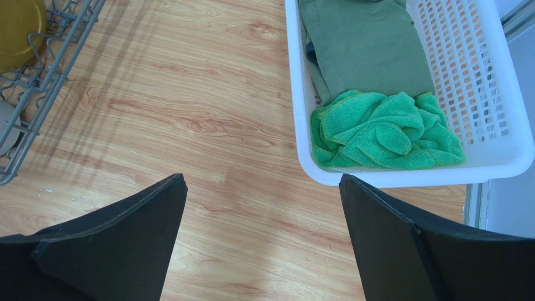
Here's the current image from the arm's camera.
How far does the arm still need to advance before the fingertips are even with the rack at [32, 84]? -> about 25.1 cm
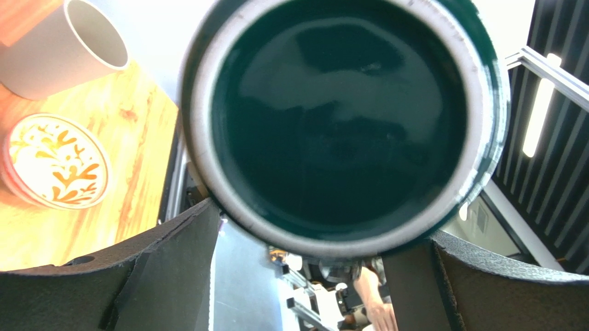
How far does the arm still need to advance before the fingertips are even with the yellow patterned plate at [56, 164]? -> about 15.3 cm
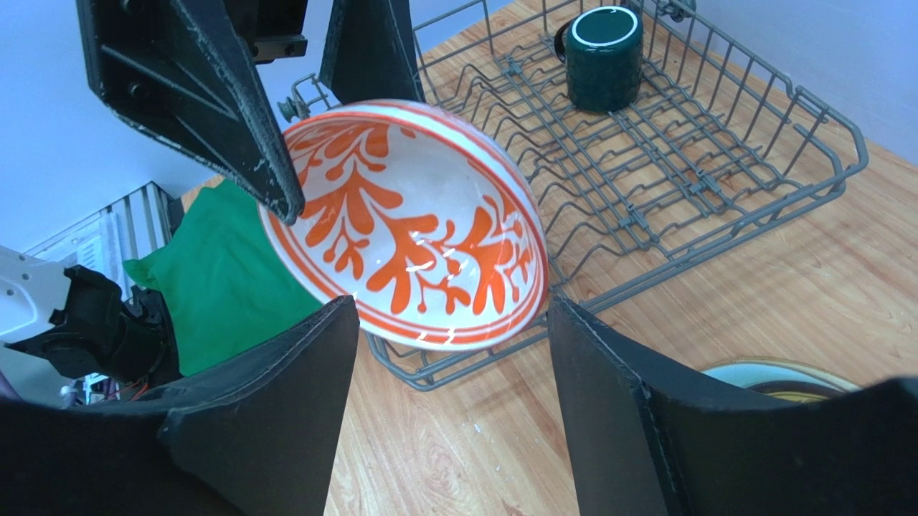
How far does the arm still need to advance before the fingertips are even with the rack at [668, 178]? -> about 30.3 cm
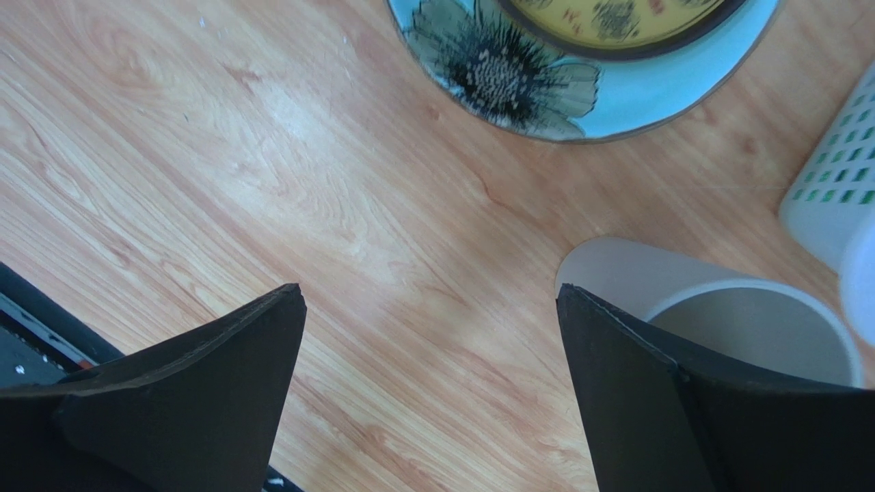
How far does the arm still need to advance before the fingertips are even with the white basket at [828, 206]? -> about 6.1 cm
